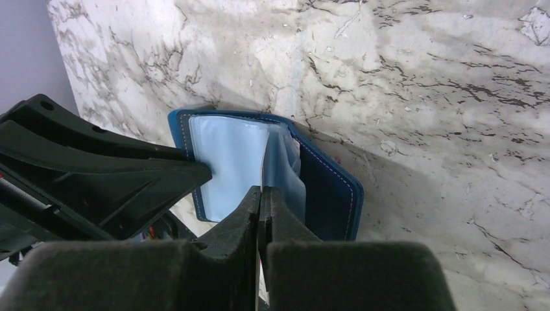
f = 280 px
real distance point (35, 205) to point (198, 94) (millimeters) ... 134
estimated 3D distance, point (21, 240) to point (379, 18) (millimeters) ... 248
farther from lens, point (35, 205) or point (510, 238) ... point (35, 205)
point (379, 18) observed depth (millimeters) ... 121
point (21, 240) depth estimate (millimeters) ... 182
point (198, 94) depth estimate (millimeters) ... 236
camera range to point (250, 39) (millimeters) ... 176
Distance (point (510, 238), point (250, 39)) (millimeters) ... 168
